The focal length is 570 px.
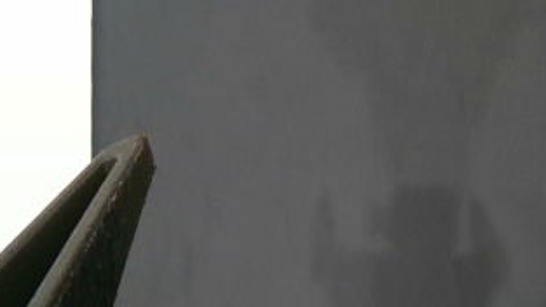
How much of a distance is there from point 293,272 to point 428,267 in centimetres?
9.8

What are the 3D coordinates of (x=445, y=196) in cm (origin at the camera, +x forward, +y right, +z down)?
(39.2, 12.3, 3.0)

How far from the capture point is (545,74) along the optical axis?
14.82 inches

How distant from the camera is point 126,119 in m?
0.46

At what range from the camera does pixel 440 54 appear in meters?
0.40

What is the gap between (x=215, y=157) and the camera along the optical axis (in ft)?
1.43

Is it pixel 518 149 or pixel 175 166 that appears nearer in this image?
pixel 518 149

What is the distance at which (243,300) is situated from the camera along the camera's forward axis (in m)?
0.43

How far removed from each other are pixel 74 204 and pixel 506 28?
356 millimetres

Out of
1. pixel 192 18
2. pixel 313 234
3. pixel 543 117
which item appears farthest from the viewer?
pixel 192 18

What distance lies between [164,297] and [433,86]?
0.26 m

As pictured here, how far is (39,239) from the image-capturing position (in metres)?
0.09

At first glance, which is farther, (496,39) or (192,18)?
(192,18)

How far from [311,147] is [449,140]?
9.9 centimetres

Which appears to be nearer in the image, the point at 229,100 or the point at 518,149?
the point at 518,149

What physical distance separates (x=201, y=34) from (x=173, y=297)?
0.20 metres

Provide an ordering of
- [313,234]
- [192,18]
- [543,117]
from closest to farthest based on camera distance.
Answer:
1. [543,117]
2. [313,234]
3. [192,18]

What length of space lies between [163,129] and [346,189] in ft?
0.49

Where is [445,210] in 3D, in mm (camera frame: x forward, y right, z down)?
(392, 123, 40)

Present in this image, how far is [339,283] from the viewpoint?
1.344 ft

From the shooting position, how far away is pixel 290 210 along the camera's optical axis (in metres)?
0.42

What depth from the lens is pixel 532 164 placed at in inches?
14.84

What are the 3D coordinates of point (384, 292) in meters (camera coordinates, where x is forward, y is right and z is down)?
(0.401, 0.081, 0.100)
